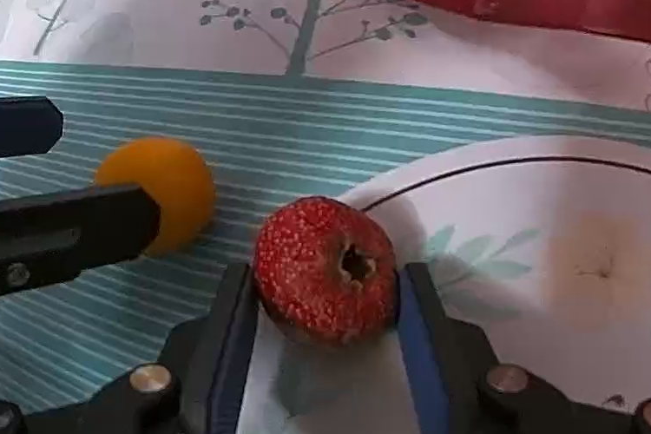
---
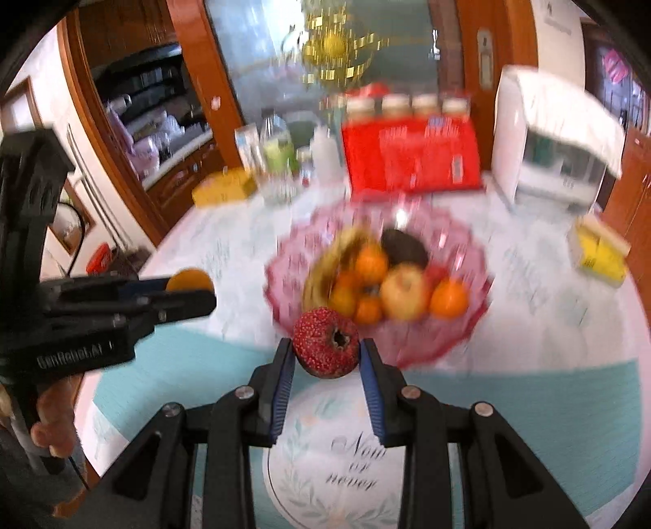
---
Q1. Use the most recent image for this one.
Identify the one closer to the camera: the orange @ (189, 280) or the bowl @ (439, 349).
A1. The orange

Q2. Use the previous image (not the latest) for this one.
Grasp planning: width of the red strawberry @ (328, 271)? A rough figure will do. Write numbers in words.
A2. Three centimetres

